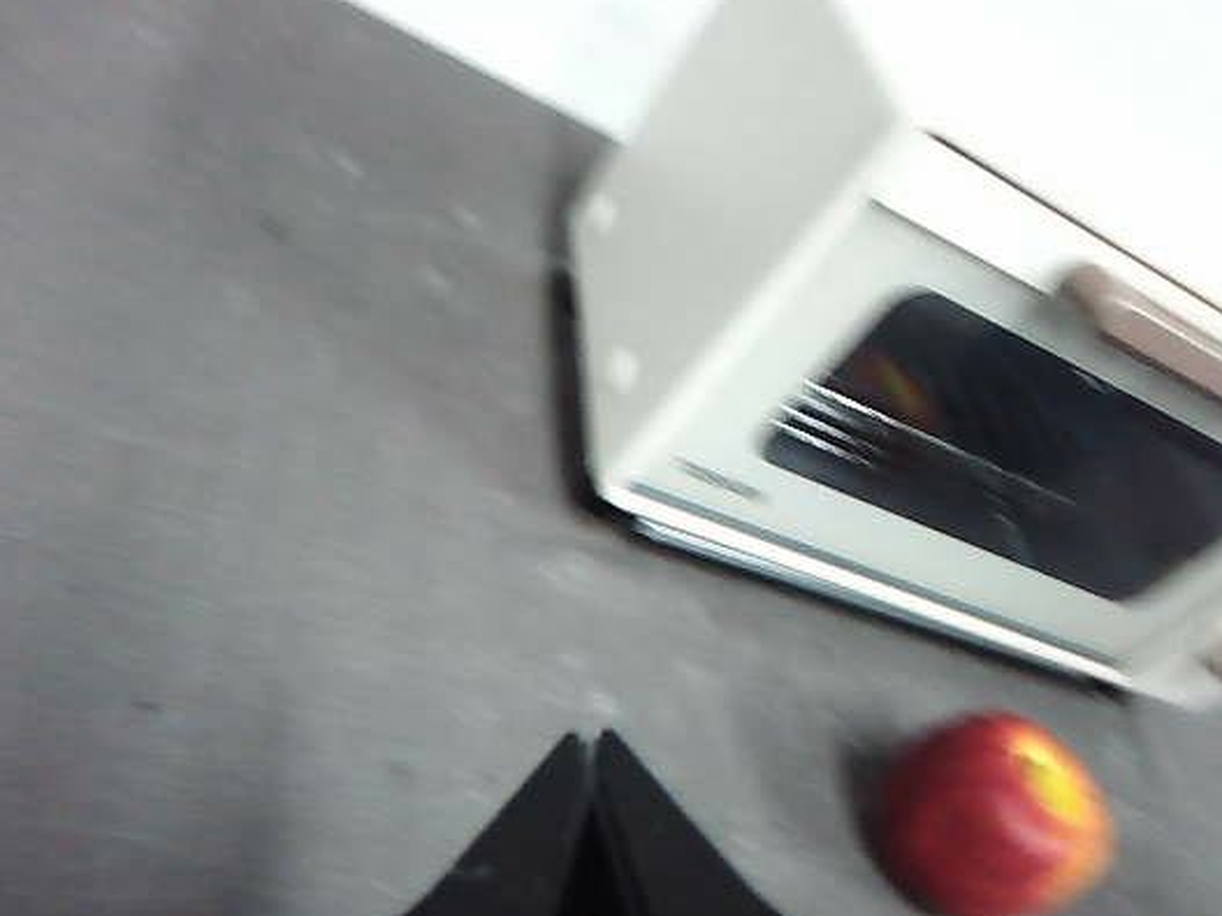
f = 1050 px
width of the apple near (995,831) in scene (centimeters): 8.0
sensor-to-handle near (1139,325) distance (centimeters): 32.7
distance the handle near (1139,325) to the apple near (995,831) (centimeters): 17.4
